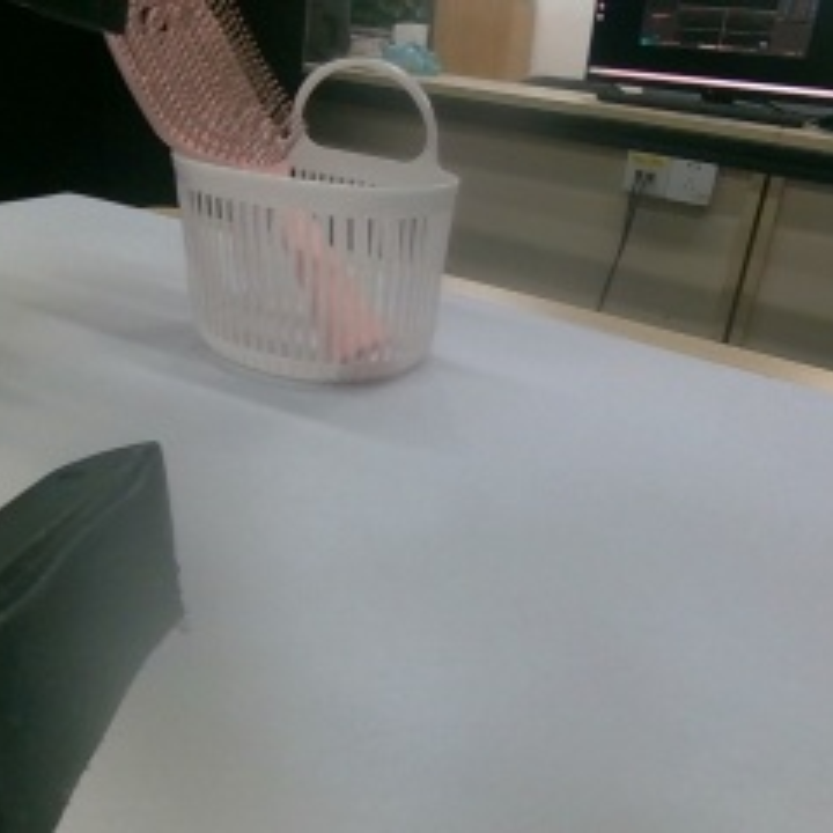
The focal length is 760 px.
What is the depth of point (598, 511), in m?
0.28
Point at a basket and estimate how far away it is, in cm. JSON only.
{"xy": [314, 244], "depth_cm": 32.1}
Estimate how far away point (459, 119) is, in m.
1.57
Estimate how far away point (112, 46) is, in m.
0.34
